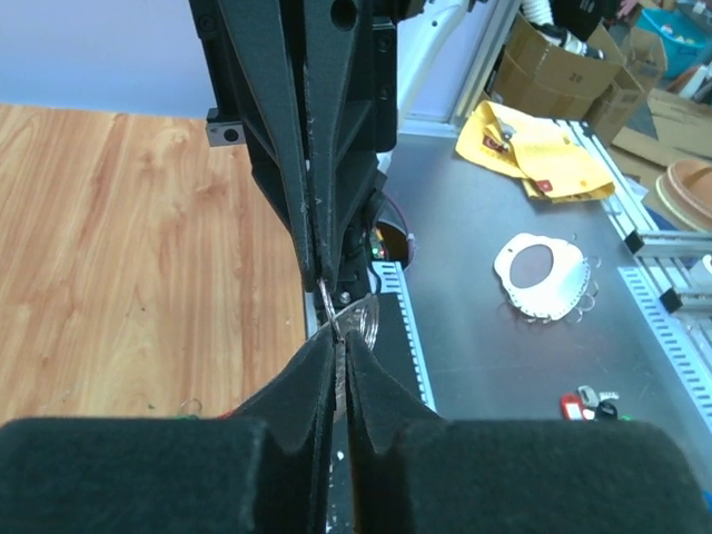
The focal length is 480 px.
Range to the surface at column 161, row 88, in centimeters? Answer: 74.7cm
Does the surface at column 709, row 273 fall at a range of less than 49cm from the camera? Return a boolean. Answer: False
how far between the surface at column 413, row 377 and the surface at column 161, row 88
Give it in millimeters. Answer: 588mm
